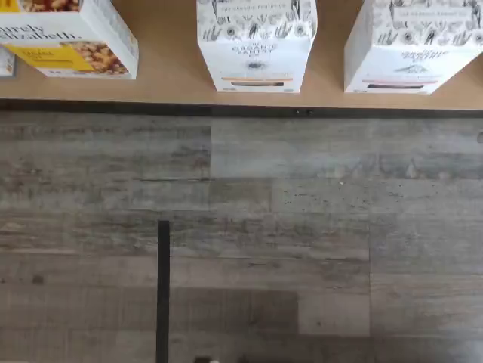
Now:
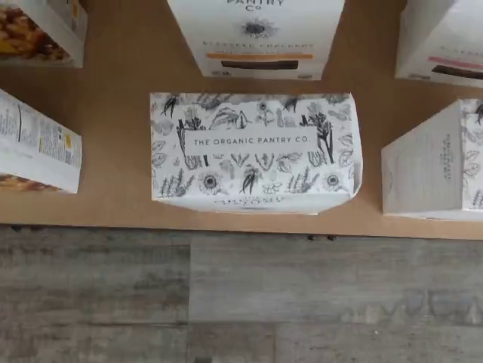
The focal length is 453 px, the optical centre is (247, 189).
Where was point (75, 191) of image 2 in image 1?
[134, 78]
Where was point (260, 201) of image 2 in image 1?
[259, 50]
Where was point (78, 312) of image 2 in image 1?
[132, 172]
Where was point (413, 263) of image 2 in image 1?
[369, 136]
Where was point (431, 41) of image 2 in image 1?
out of view
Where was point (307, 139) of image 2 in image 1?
[285, 5]
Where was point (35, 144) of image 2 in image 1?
[117, 31]
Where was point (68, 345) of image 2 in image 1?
[126, 194]
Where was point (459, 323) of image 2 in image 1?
[400, 177]
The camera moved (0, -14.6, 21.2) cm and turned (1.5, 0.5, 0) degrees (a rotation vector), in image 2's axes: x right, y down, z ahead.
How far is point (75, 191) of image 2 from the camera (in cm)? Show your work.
Match in image 1: (134, 78)
Lens distortion: small
Corrected for the turn = (134, 78) rotated by (-1.5, -0.5, 0) degrees = (130, 90)
Shift in y = 90 − 191 = -101 px
Pixels from centre = 90 − 189 = -99 px
Depth = (focal length × move down − pixels from centre × move ahead) ÷ shift = (453 × (-14.6) − (-99) × 21.2) ÷ (-101) = (-6613.8 − (-2098.8)) ÷ (-101) = -4515 ÷ (-101) = 44.7 cm
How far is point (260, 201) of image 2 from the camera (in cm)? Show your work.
Match in image 1: (259, 50)
Lens distortion: small
Corrected for the turn = (259, 50) rotated by (-1.5, -0.5, 0) degrees = (255, 63)
Shift in y = 63 − 201 = -138 px
Pixels from centre = 63 − 189 = -126 px
Depth = (focal length × move down − pixels from centre × move ahead) ÷ shift = (453 × (-14.6) − (-126) × 21.2) ÷ (-138) = (-6613.8 − (-2671.2)) ÷ (-138) = -3942.6 ÷ (-138) = 28.6 cm
